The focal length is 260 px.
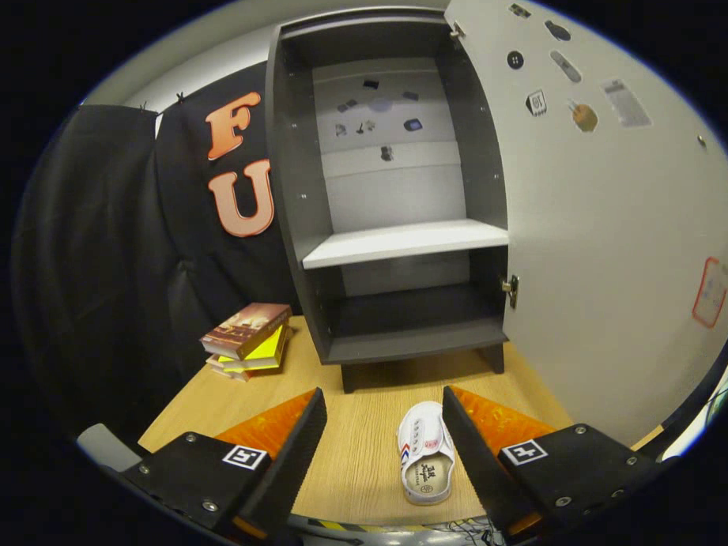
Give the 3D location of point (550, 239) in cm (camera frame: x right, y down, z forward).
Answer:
(21.5, -4.9, 24.3)

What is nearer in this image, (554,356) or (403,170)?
(554,356)

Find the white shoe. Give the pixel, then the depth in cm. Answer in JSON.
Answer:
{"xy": [425, 453], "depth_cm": 23.4}

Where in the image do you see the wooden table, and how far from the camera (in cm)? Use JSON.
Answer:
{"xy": [362, 472], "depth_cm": 25.7}

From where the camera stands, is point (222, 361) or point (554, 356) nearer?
point (554, 356)

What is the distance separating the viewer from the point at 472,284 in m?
0.58

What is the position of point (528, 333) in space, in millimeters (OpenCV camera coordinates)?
(231, 97, 303)

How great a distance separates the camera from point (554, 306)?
24.6 cm

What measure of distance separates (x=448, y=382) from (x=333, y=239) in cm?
40.1

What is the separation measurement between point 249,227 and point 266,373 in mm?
552

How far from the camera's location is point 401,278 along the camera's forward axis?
0.62 metres

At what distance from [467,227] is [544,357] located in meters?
0.31

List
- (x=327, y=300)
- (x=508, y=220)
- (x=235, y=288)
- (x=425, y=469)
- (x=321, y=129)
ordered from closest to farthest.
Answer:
(x=425, y=469)
(x=508, y=220)
(x=327, y=300)
(x=321, y=129)
(x=235, y=288)

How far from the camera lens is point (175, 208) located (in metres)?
0.80

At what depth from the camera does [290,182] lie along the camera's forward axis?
14.47 inches

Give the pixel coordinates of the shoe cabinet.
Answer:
[390,227]

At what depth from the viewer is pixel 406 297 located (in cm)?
57.9

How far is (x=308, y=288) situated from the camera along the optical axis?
1.257 feet

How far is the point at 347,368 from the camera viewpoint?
0.45m

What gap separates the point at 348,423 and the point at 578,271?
41.6cm
